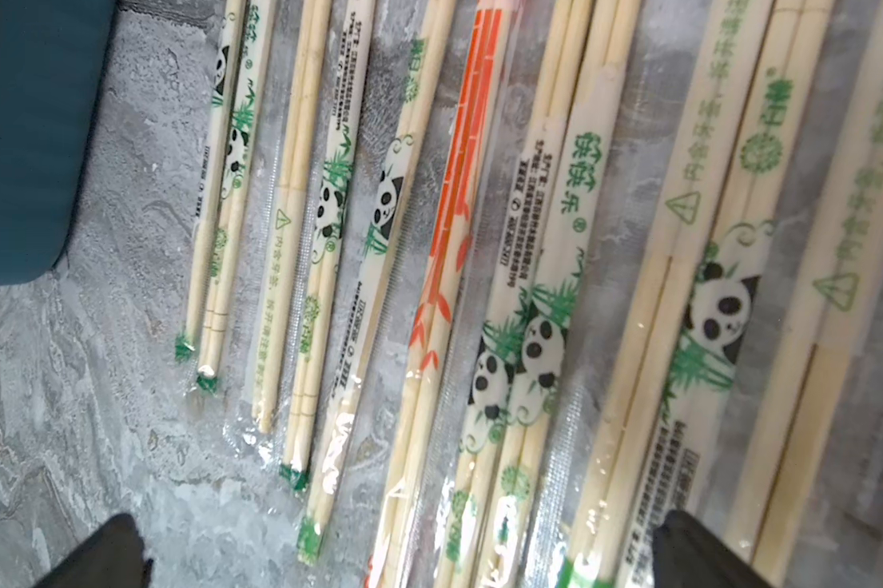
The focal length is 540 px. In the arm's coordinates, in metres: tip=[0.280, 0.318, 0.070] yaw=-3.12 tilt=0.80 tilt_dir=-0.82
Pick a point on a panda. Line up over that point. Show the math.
Panda: pixel (495, 374)
Going straight down, the gripper lands at: (528, 471)
Gap right in the image ≈ -0.010 m
Gap up in the image ≈ 0.023 m
Image right, in the arm's axes = (cos(yaw), sin(yaw)) = (cos(-3.12), sin(-3.12)) = (-1.000, -0.022)
Image up, in the arm's axes = (-sin(yaw), cos(yaw)) = (0.022, -1.000)
Move = gap right · image right + gap up · image up = -0.010 · (-1.000, -0.022) + 0.023 · (0.022, -1.000) = (0.011, -0.023) m
Goal = tip + move = (0.280, 0.318) + (0.011, -0.023) = (0.291, 0.295) m
Length of the move = √(0.011² + (-0.023)²) = 0.025 m
Lined up to begin with (within 0.02 m)? 0.025 ≥ 0.02, so no
